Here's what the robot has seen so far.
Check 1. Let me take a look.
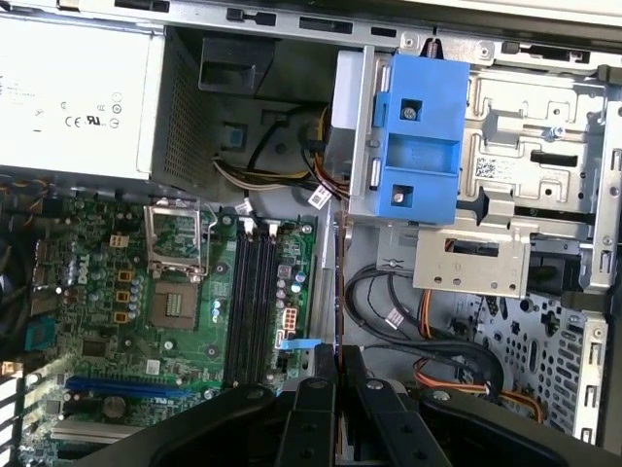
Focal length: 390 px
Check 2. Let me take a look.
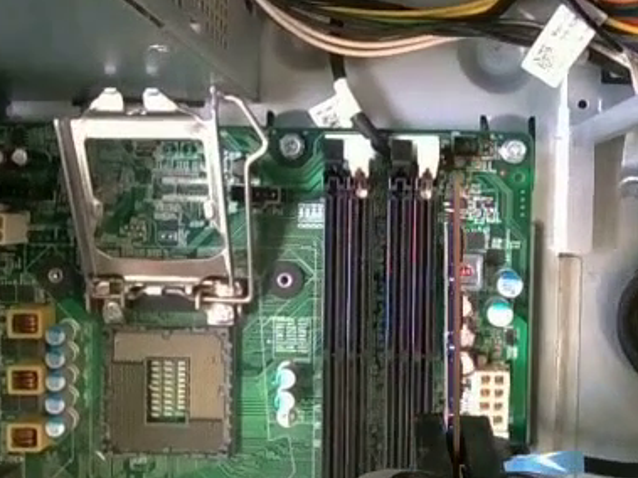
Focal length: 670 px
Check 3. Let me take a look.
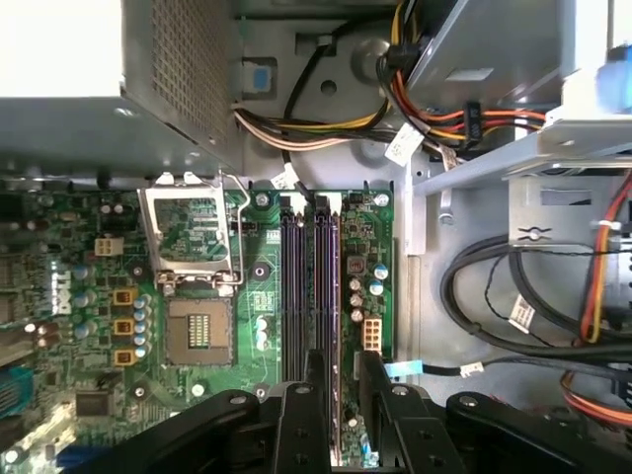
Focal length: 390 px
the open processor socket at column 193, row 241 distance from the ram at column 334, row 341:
10.4 centimeters
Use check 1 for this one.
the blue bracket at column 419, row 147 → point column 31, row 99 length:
20.4 centimeters
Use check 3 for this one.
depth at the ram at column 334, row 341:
22.9 centimeters
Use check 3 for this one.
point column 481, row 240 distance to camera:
25.0 centimeters
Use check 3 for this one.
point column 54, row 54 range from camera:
9.3 centimeters
